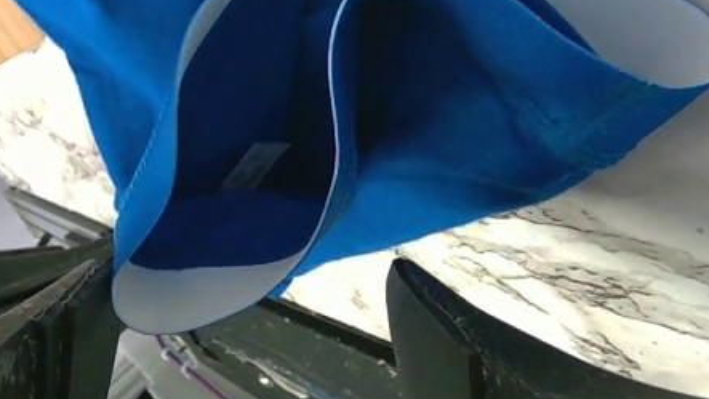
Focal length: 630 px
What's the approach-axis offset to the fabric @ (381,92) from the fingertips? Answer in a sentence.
The remaining forward travel before the fingers are even with the fabric @ (381,92) is 1.4 in.
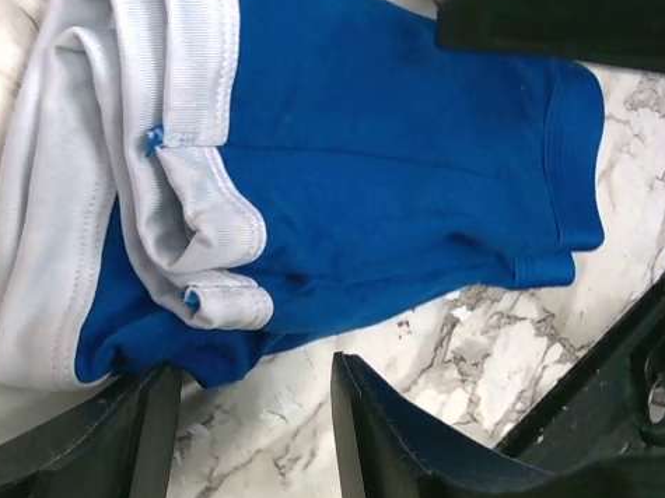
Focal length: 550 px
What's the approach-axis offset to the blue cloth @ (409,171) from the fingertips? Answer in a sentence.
The remaining forward travel before the fingers are even with the blue cloth @ (409,171) is 2.2 in.
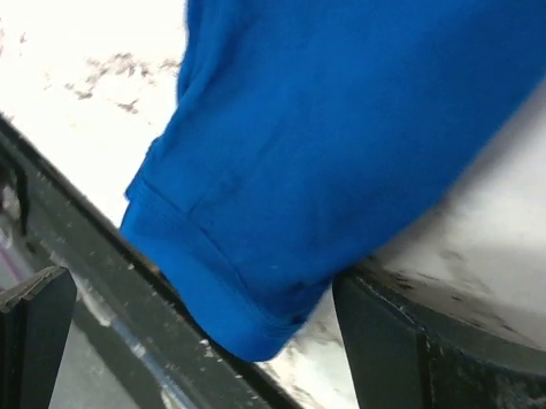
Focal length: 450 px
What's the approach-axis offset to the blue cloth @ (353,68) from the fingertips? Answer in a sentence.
The remaining forward travel before the fingers are even with the blue cloth @ (353,68) is 0.5 in.
